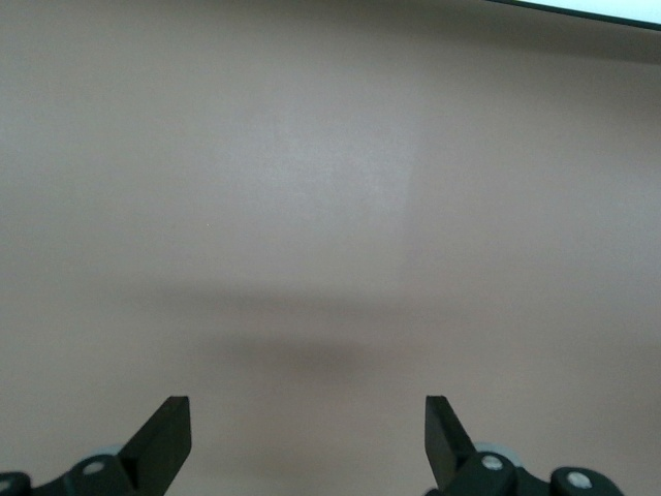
Operator: From the camera, how far is point (122, 372)? Roughly is fine.
Robot: Point (122, 372) sits 56 cm from the camera.
Operator: What depth would a depth sensor at the camera report for point (323, 39)? Roughly is fine.
Robot: The z-distance from the camera to point (323, 39) is 55 cm.
Operator: For the log: distance between point (119, 54) and point (122, 372)? Roughly is fine.
Robot: As the crow flies, point (119, 54) to point (122, 372) is 44 cm.
Operator: how far away is point (11, 270) from the camera in this shot
Roughly is fine.
Robot: Along the camera's viewing axis, point (11, 270) is 54 cm out.
Operator: If you measured straight from point (575, 251) to point (4, 247) with a ruler, what would you get? Roughly is fine.
Robot: The direct distance between point (575, 251) and point (4, 247) works out to 81 cm.
Operator: I want to know how far point (119, 54) is from the camera. Roughly is fine.
Robot: Point (119, 54) is at a depth of 53 cm.
Operator: Between point (323, 39) and point (510, 319), what's the distance? Roughly is fine.
Robot: A straight line from point (323, 39) to point (510, 319) would be 48 cm long.
Operator: Camera-to-point (4, 247) range? Roughly is fine.
Robot: Point (4, 247) is at a depth of 54 cm.
